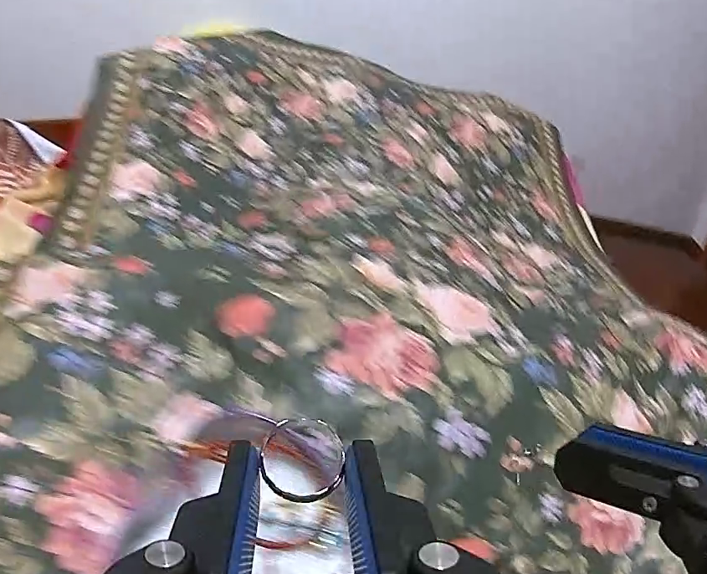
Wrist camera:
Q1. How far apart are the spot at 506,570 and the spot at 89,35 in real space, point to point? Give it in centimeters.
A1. 155.3

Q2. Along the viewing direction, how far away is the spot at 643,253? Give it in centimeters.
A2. 197.2

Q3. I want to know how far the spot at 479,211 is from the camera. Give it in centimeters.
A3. 67.8

